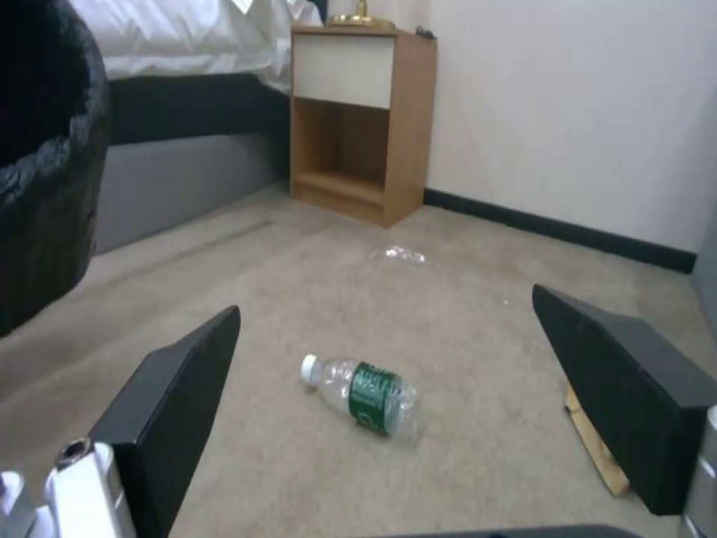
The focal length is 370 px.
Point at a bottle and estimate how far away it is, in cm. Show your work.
Pixel: (362, 391)
Opposite edges: (301, 370), (416, 414)
Size in pixels = √((416 - 301)² + (414 - 370)²) = 123 px
True size ≈ 17.3 cm
Depth = focal length × true size / size in pixels = 370 × 17.3 / 123 = 52.0 cm
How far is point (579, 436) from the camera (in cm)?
52.3
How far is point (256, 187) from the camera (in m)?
1.352
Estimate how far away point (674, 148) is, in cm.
100.8
